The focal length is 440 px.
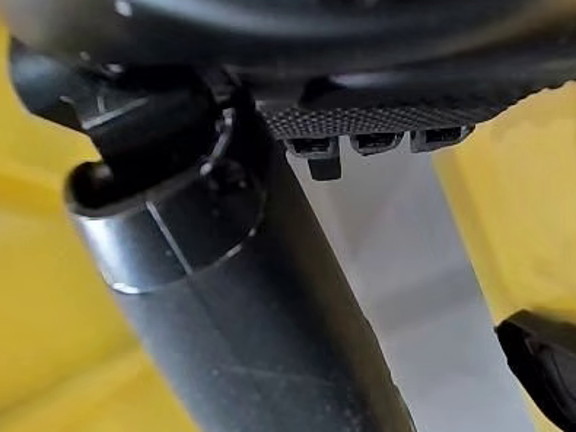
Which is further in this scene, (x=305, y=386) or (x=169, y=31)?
(x=305, y=386)

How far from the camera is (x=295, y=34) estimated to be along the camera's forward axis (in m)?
0.053

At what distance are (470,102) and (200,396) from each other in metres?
0.065

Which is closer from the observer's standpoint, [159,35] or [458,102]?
[159,35]

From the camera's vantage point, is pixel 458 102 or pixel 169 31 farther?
pixel 458 102

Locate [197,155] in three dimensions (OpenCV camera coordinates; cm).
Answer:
(-1.2, -0.8, 6.2)

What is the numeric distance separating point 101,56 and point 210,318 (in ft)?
0.120

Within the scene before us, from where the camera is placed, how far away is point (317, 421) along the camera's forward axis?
73mm

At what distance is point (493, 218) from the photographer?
0.457 meters

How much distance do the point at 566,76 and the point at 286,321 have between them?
5.5cm

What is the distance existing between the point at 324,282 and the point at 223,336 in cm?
1.9

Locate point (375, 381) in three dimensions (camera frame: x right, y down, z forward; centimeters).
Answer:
(1.7, 3.3, 8.3)

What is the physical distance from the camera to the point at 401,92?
0.067m

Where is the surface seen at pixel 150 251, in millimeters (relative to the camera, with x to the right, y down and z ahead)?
(-18, 5, 61)

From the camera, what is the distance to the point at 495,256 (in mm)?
478

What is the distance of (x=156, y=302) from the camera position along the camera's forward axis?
0.213 feet

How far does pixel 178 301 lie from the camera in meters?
0.064

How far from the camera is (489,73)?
6.0 centimetres

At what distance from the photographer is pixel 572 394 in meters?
0.378

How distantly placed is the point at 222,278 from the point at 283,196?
0.015 meters
